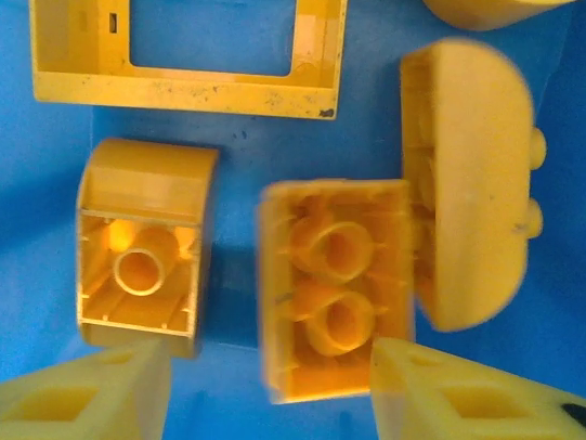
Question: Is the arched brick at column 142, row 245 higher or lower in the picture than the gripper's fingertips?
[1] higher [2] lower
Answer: 1

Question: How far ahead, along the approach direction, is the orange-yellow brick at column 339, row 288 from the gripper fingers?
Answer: 1.6 centimetres

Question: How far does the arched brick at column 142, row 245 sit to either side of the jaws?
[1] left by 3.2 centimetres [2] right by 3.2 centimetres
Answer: 1

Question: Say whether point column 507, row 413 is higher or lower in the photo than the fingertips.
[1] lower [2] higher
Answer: 1

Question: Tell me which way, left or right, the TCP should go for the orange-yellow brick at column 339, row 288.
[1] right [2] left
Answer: 1

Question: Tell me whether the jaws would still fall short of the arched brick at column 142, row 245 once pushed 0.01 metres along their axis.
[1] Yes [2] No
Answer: 1

